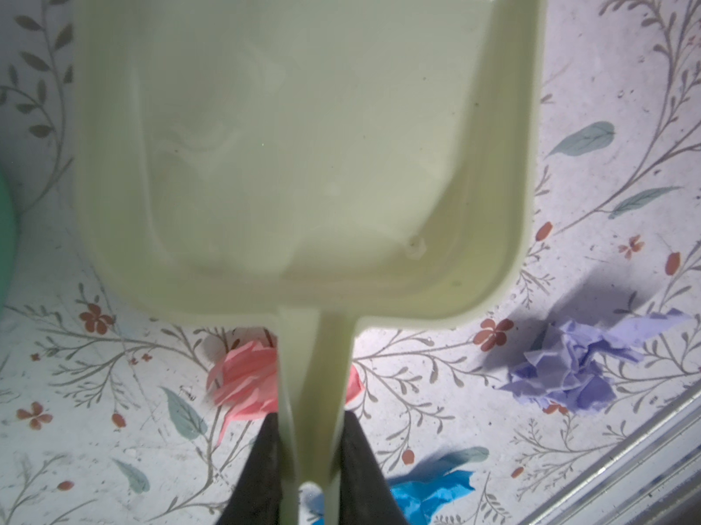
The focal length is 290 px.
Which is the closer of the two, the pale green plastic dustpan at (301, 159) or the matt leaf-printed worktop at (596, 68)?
The pale green plastic dustpan
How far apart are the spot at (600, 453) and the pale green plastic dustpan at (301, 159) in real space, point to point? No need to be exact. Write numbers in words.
Twenty-four centimetres
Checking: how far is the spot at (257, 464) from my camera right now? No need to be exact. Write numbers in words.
Seven centimetres
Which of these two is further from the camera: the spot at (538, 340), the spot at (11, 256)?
The spot at (538, 340)
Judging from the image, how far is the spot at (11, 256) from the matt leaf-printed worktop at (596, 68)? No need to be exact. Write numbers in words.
Twenty-two centimetres
